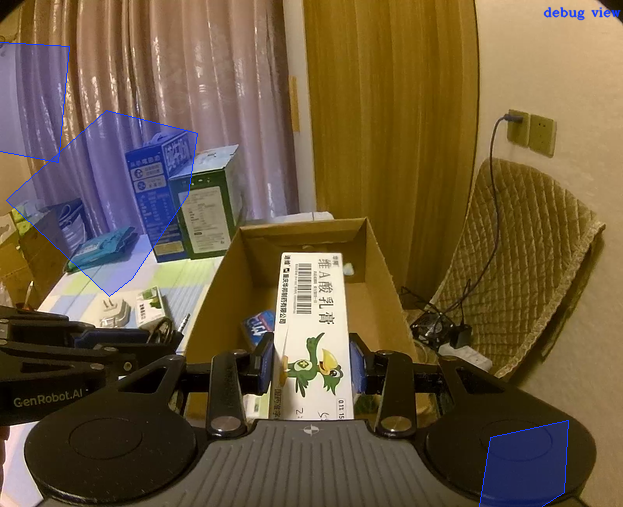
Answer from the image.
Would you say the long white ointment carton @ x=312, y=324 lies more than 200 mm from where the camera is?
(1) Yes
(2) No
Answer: 2
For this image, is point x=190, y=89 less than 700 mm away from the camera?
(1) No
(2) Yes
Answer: 1
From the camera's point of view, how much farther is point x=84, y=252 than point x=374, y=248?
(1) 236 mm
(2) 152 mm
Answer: 1
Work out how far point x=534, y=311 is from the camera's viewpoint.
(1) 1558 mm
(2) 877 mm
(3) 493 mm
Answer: 3
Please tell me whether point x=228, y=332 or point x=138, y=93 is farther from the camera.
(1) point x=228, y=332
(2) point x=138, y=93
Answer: 2
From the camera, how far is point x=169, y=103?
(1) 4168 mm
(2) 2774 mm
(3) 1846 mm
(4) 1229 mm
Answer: 4
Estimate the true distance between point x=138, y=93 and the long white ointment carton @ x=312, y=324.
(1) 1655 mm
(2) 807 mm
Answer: 1
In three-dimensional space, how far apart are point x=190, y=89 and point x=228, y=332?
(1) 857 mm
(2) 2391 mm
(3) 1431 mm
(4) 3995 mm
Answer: 3
